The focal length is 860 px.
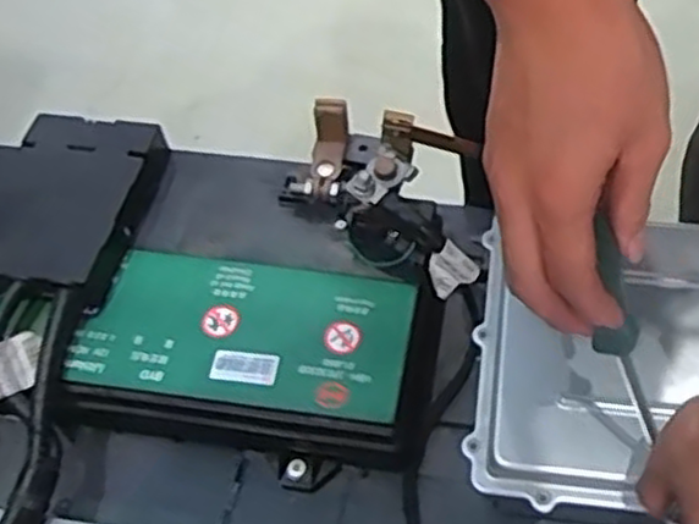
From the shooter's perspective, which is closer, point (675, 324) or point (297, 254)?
point (675, 324)

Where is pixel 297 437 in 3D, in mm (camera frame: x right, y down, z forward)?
(-33, 115, 576)

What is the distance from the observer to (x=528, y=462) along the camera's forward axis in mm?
497

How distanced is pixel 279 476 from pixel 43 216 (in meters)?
0.24

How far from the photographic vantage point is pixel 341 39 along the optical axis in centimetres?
125.0

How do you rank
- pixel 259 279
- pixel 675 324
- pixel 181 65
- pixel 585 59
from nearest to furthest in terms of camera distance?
1. pixel 585 59
2. pixel 675 324
3. pixel 259 279
4. pixel 181 65

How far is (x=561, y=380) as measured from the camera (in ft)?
1.71

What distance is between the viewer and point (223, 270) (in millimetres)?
606

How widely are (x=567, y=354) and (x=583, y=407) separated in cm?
3.5

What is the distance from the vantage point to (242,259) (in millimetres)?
613

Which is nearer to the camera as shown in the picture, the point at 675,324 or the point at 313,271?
the point at 675,324

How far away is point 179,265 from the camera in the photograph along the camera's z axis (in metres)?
0.61

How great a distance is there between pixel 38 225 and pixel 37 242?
16 mm

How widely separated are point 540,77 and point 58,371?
0.38m

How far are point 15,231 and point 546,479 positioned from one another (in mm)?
385

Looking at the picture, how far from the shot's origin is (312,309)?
58.5 cm

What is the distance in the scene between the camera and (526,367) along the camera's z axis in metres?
0.53

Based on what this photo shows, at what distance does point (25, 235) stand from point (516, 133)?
39.3cm

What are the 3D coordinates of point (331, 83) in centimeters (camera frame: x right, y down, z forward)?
(-2.4, -25.6, 123.1)

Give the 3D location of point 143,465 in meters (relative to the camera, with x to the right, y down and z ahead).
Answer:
(-0.139, 0.138, 0.610)

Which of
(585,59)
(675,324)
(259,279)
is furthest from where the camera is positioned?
(259,279)

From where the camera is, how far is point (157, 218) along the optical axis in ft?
2.08

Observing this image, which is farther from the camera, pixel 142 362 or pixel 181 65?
pixel 181 65
